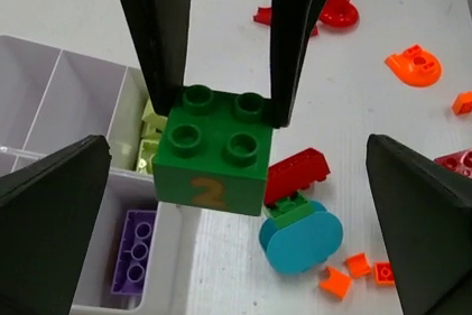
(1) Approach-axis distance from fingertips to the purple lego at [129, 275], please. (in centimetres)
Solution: 2.2 centimetres
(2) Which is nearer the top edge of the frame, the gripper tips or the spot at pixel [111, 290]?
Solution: the gripper tips
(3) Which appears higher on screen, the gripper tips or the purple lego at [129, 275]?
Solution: the gripper tips
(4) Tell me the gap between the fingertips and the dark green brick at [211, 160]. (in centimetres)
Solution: 3.0 centimetres
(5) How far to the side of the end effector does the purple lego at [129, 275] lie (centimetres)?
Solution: left by 8.6 centimetres
